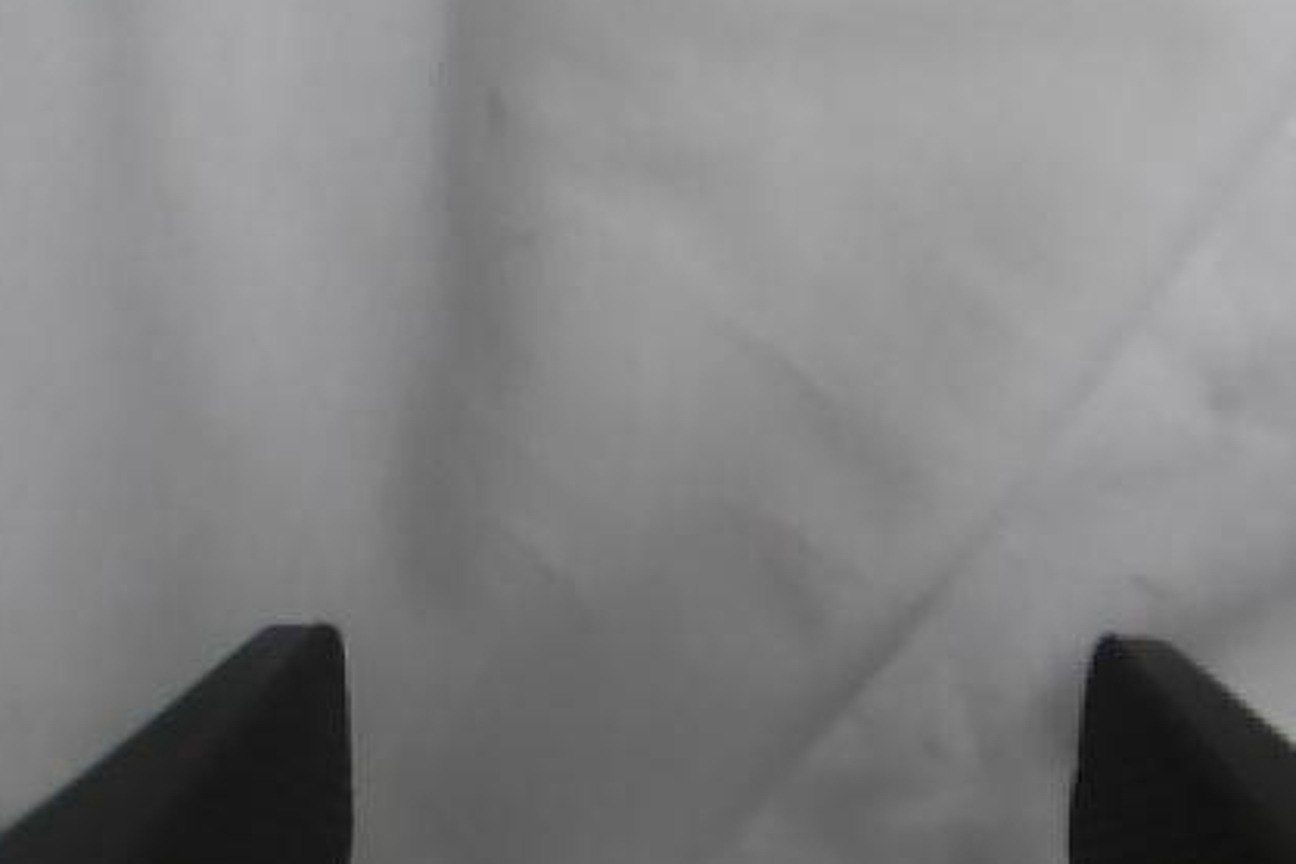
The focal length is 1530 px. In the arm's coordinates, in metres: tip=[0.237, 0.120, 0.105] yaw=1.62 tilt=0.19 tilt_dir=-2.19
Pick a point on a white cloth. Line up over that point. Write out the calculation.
White cloth: pixel (632, 194)
Where the gripper would land: (749, 611)
Error right in the image ≈ -0.012 m
Error up in the image ≈ 0.040 m
Image right, in the arm's axes = (cos(yaw), sin(yaw)) = (cos(1.62), sin(1.62)) = (-0.049, 0.999)
Image up, in the arm's axes = (-sin(yaw), cos(yaw)) = (-0.999, -0.049)
Move = error right · image right + error up · image up = -0.012 · (-0.049, 0.999) + 0.040 · (-0.999, -0.049) = (-0.039, -0.014) m
Goal = tip + move = (0.237, 0.120) + (-0.039, -0.014) = (0.198, 0.106) m
Length of the move = √((-0.039)² + (-0.014)²) = 0.041 m
Lined up before the move (within 0.02 m)? 0.041 ≥ 0.02, so no
